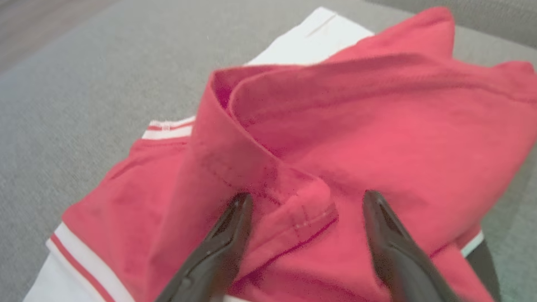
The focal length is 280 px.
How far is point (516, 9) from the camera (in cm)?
32.9
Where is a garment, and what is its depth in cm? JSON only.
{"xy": [411, 124], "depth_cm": 12.7}
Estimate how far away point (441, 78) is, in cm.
13.2
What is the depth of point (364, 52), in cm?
16.1
